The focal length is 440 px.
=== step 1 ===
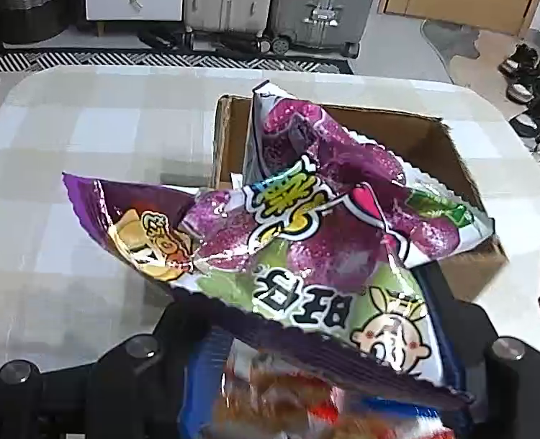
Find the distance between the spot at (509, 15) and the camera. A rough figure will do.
1.96 meters
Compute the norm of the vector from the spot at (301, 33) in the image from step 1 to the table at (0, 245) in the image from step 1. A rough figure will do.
1.36 meters
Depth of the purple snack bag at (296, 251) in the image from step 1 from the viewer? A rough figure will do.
0.10 meters
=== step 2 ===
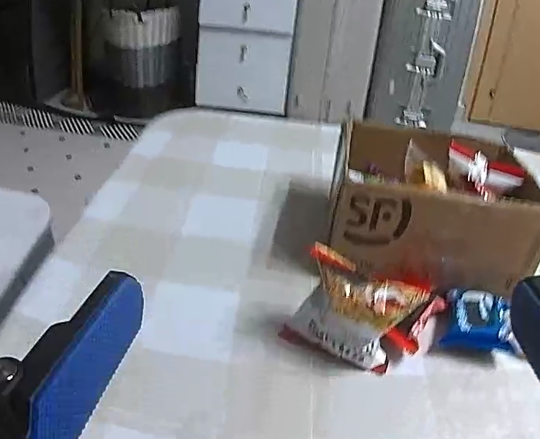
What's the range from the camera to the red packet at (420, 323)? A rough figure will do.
0.36 meters
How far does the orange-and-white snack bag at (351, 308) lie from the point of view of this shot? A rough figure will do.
0.32 meters
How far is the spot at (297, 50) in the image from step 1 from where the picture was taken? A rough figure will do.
1.53 meters
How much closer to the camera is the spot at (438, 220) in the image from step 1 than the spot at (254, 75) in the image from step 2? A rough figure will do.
1.48 meters
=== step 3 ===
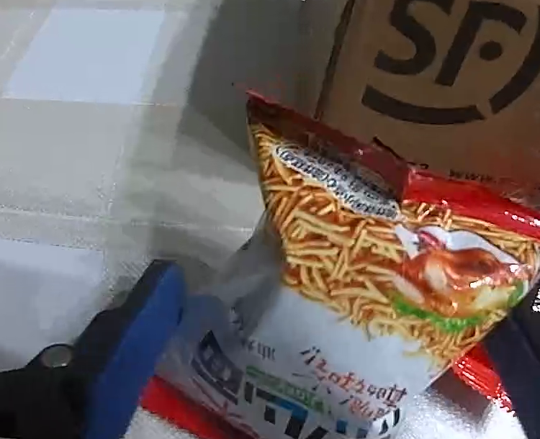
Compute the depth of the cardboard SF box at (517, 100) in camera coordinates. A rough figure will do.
0.13 meters
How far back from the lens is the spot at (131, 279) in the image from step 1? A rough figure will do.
0.38 meters
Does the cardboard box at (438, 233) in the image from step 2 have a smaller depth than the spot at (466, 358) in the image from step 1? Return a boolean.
false
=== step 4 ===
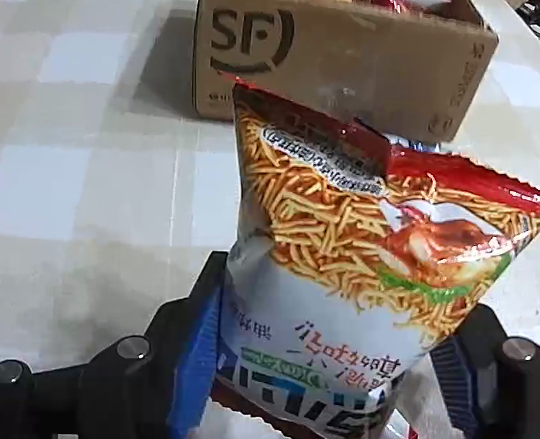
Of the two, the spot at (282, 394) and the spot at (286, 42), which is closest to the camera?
the spot at (282, 394)
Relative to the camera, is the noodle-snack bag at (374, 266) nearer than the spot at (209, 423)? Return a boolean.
true
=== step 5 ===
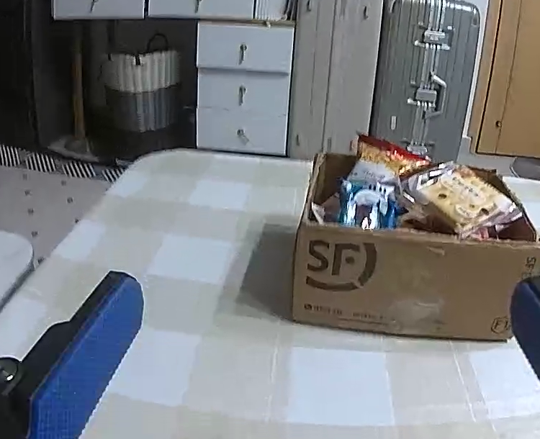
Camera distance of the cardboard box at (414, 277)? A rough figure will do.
0.31 meters
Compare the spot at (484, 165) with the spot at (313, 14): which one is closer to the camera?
the spot at (313, 14)
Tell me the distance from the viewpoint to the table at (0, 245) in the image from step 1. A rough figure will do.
0.38 meters
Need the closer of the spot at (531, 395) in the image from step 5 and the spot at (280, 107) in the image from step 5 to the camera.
the spot at (531, 395) in the image from step 5
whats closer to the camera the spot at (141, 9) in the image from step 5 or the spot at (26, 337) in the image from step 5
the spot at (26, 337) in the image from step 5
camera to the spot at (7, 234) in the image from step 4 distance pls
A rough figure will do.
0.25 meters
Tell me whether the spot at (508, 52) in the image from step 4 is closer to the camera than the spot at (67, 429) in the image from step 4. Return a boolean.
false
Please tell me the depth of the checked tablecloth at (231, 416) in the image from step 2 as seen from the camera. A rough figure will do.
0.30 meters
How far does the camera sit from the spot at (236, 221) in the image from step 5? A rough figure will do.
0.52 meters
